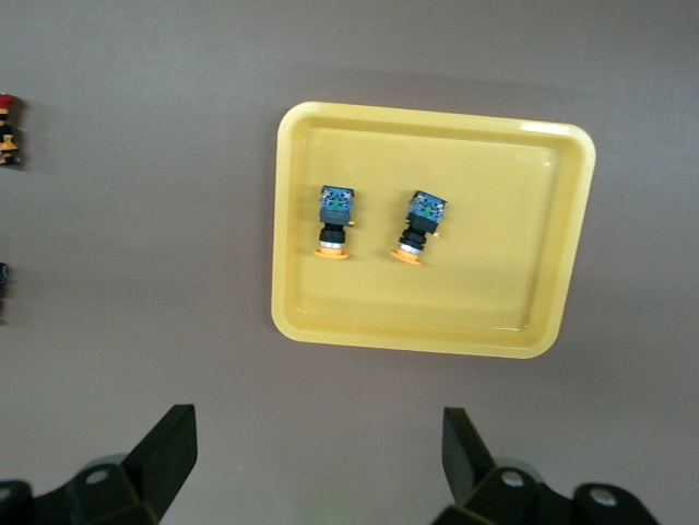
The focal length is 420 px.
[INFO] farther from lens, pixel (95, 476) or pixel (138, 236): pixel (138, 236)
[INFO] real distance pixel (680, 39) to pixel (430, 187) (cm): 29.2
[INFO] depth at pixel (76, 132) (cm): 46.6
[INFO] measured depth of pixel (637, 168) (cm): 46.6
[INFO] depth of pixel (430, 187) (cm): 47.6
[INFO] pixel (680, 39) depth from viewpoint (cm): 43.3
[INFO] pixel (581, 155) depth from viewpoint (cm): 43.8
